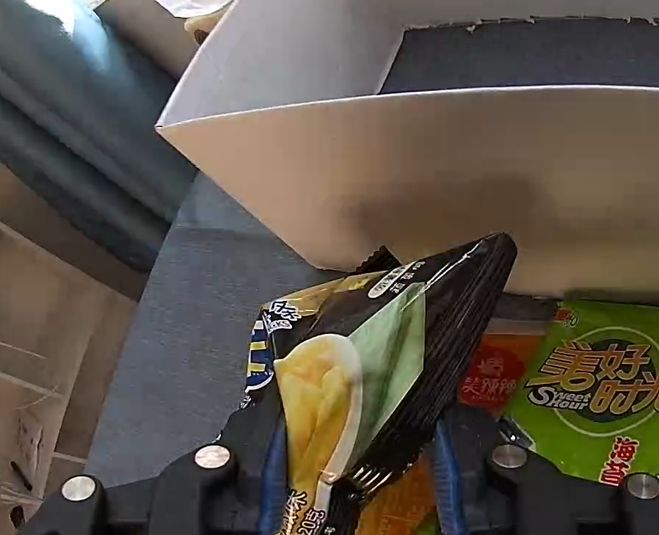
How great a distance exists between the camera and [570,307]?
148 mm

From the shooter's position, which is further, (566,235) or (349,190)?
(349,190)

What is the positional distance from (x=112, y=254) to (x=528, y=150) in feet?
3.394

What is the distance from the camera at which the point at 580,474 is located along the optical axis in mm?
99

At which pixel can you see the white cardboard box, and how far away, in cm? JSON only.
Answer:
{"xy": [549, 189], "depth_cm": 11.2}

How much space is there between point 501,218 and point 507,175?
0.075 ft

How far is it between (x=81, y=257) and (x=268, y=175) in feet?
3.079

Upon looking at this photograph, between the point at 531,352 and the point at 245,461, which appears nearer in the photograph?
the point at 245,461

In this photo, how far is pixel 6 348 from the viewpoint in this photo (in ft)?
2.467

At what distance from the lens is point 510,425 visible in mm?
121

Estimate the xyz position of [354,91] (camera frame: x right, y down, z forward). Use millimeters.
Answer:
(14, -108, 262)

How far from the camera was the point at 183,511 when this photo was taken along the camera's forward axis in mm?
64

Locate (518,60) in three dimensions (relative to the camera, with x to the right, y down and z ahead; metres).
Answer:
(0.115, -0.128, 0.240)

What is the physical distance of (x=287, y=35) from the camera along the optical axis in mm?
208

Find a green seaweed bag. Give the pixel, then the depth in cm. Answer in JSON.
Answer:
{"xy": [615, 395], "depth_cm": 11.3}

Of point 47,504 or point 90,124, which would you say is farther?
point 90,124

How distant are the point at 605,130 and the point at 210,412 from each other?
227 mm

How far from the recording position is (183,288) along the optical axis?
29.2 cm

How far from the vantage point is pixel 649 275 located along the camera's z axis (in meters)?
0.129
